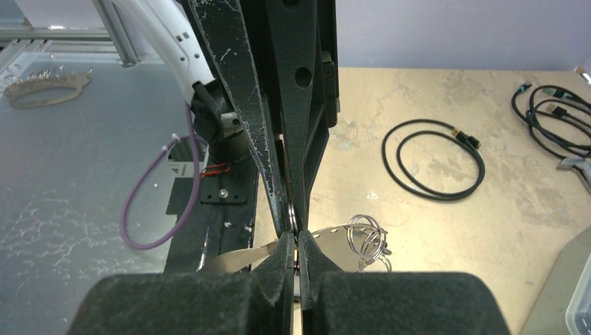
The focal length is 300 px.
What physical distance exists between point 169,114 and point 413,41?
52.8 centimetres

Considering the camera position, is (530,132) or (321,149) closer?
(321,149)

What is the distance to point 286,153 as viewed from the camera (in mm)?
151

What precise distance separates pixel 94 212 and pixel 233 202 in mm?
201

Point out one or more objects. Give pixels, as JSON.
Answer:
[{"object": "band", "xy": [230, 258]}]

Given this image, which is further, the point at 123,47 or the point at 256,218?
the point at 123,47

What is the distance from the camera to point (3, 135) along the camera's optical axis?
20.45 inches

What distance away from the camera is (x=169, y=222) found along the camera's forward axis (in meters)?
0.43

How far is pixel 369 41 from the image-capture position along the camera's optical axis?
2.134ft

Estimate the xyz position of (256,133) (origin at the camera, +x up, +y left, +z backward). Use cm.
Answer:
(1.8, 2.2, -14.6)

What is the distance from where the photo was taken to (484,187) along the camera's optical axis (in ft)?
1.60

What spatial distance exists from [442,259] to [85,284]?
1.531 ft

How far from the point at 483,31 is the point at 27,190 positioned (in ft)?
2.92

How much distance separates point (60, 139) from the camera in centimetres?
51.8

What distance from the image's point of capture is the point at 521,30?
0.64 m

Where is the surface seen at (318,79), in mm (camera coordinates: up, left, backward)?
(50, -9, -163)

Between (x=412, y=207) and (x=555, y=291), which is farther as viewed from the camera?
(x=412, y=207)

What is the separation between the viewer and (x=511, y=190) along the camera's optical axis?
1.588 ft
